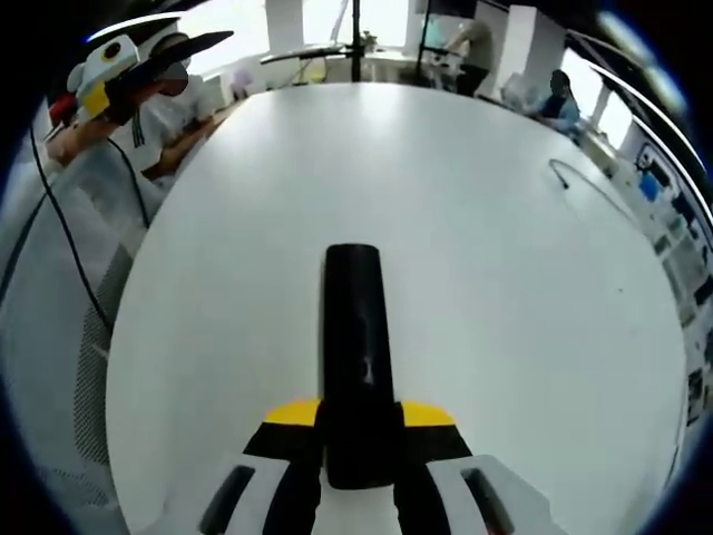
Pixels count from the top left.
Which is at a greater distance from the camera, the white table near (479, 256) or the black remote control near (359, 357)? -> the white table
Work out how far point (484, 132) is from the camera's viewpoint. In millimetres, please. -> approx. 331 millimetres
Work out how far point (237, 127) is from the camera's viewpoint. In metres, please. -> approx. 0.315 metres
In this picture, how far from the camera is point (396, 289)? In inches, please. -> approx. 6.4 inches
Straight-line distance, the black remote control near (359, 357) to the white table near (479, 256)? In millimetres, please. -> approx. 134 millimetres
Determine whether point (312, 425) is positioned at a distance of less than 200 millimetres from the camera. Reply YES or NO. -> YES
